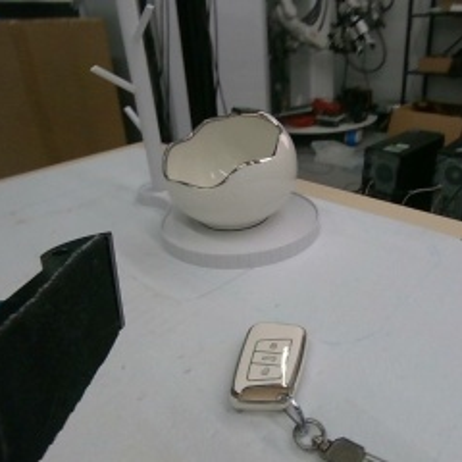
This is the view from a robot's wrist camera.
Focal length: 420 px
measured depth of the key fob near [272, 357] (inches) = 10
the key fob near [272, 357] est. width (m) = 0.04
